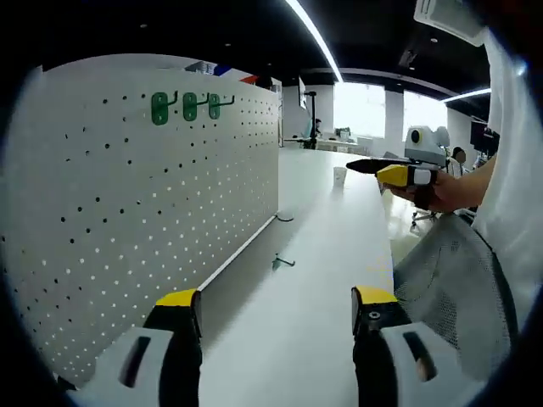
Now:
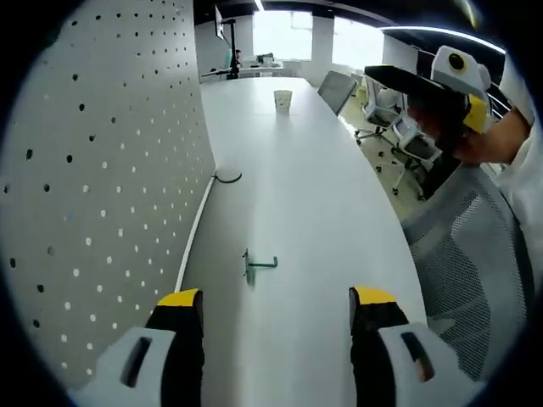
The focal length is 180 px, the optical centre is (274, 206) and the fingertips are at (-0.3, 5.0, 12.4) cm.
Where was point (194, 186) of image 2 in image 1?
[257, 218]
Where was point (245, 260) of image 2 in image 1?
[276, 257]
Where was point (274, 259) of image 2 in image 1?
[293, 262]
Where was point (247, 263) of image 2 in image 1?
[276, 257]
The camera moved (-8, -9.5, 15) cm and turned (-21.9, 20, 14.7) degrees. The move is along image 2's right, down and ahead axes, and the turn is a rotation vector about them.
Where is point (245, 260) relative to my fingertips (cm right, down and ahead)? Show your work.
In image 1: (276, 257)
Lens distortion: small
Without the rotation = (276, 257) rotated by (21.9, -20, -14.7) degrees = (216, 194)
Disparity in y = 194 - 260 = -66 px
Pixels from centre = 194 - 206 = -12 px
Depth = (focal length * move down - pixels from centre * move ahead) / disparity = (180 * (-9.5) - (-12) * 15) / (-66) = (-1710 - (-180)) / (-66) = -1530 / (-66) = 23.2 cm
Right of the camera ≈ -3.9 cm
Down from the camera ≈ 7.2 cm
Offset = (right, down, depth) - fingertips = (-3.9, 7.2, 23.2) - (-0.3, 5.0, 12.4) = (-3.6, 2.2, 10.8) cm
Would closing now pinch that exact spot? no
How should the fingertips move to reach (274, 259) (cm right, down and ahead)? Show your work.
In image 1: (293, 262)
Lens distortion: small
Without the rotation = (293, 262) rotated by (21.9, -20, -14.7) degrees = (234, 194)
Disparity in y = 194 - 259 = -65 px
Pixels from centre = 194 - 206 = -12 px
Depth = (focal length * move down - pixels from centre * move ahead) / disparity = (180 * (-9.5) - (-12) * 15) / (-65) = (-1710 - (-180)) / (-65) = -1530 / (-65) = 23.5 cm
Right of the camera = (x - centre x) * depth / focal length = (274 - 274) * 23.5 / 180 = 0.0 cm
Down from the camera = (y - centre y) * depth / focal length = (259 - 206) * 23.5 / 180 = 6.9 cm
Offset = (right, down, depth) - fingertips = (0.0, 6.9, 23.5) - (-0.3, 5.0, 12.4) = (0.3, 1.9, 11.1) cm
Would closing now pinch that exact spot? no
